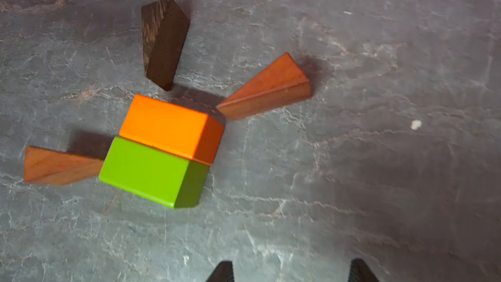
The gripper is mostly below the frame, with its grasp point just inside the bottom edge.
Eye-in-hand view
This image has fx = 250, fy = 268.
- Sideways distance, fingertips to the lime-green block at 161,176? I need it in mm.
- Left 83 millimeters.
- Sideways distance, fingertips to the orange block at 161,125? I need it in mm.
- Left 88 millimeters.
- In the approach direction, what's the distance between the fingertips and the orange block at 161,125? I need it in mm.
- 93 millimeters.
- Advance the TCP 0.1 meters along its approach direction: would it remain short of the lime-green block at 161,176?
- No.
